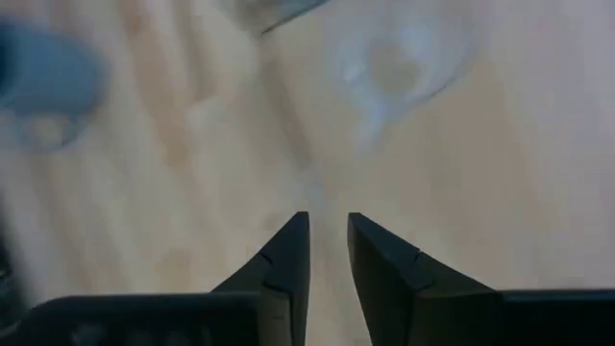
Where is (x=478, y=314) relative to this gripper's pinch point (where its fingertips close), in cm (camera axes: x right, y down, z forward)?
(1.3, 0.1, -6.6)

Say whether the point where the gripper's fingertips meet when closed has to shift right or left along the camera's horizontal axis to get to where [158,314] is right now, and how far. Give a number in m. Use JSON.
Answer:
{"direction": "left", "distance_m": 0.027}

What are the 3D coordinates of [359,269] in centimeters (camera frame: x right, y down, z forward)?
(1.6, 2.9, 9.3)

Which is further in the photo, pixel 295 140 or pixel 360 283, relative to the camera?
pixel 295 140

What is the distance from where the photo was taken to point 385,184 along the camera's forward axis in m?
0.235

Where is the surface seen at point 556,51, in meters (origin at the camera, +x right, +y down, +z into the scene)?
(0.168, -0.081, 0.207)

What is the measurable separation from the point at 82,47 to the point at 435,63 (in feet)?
1.118

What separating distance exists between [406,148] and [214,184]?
7.49 inches

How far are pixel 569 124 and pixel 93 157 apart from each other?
0.439m

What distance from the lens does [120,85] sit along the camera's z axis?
1.096 feet

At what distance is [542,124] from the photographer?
0.692ft

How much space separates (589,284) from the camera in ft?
0.692

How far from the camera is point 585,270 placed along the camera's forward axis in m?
0.211

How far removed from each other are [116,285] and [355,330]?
10.58 inches

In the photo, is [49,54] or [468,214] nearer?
[468,214]

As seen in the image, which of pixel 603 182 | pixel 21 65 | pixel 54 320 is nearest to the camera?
pixel 54 320

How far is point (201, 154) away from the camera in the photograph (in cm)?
31.8

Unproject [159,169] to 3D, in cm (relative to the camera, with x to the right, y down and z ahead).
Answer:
(-15.6, -0.3, 33.0)

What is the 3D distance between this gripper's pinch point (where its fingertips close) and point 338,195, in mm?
136

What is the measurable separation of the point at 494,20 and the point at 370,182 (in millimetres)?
140

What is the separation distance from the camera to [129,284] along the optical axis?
348 millimetres

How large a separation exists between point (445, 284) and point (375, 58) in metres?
0.201

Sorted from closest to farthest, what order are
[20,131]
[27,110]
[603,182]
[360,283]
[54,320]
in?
[54,320]
[360,283]
[603,182]
[27,110]
[20,131]

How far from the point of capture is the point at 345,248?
291mm

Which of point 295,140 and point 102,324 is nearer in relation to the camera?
point 102,324

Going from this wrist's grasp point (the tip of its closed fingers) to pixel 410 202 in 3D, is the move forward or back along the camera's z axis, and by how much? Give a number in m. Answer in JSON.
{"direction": "forward", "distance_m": 0.123}

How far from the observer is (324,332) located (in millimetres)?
301
